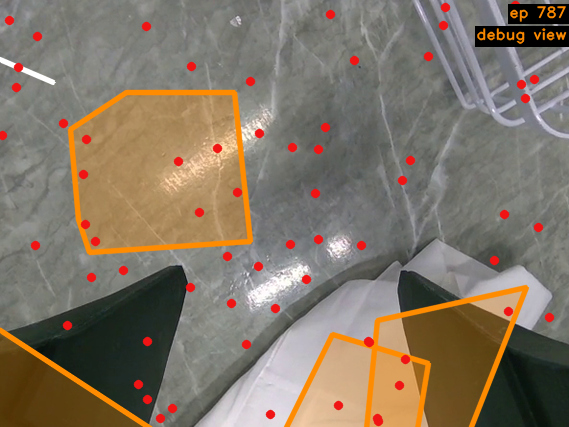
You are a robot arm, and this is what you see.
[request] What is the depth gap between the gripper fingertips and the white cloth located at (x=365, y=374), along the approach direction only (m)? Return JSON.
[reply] {"value_m": 0.013}
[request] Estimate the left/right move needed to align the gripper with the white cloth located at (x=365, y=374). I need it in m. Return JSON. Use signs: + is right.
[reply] {"right_m": 0.049}
